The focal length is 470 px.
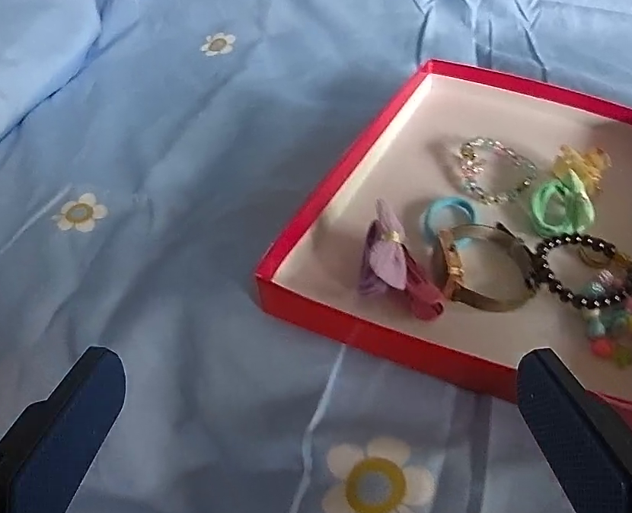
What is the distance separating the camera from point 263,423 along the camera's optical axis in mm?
208

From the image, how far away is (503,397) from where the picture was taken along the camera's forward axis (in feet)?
0.62

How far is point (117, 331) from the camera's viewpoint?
0.865ft

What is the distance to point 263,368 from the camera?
22.4 cm

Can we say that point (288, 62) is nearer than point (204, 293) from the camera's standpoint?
No

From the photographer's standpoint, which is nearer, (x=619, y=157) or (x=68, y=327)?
(x=68, y=327)

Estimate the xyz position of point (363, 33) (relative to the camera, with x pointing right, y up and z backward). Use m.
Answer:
(0.056, 0.259, -0.503)

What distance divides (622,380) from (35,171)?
0.51 m

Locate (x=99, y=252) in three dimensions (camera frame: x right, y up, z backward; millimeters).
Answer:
(-160, 1, -322)

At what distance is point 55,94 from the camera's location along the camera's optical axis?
55.1cm

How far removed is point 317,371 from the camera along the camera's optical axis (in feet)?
0.71

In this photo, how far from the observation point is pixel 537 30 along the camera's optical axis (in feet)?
1.51

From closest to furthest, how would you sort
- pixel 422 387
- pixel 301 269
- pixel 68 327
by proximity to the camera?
pixel 422 387 < pixel 301 269 < pixel 68 327

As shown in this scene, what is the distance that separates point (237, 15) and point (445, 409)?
54.8 cm

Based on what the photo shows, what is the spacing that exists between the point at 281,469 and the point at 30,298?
0.737 feet

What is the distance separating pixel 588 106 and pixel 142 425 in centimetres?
40.5

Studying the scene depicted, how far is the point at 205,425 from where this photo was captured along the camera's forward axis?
0.22 meters

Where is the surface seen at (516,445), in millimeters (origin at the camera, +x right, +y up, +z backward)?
(83, -81, -173)

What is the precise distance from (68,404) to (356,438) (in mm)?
136

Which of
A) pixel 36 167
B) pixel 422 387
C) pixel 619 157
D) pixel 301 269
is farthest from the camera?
pixel 36 167

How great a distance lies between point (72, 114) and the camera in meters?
0.49

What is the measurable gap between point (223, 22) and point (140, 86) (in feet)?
0.48

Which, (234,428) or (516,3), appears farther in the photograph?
(516,3)
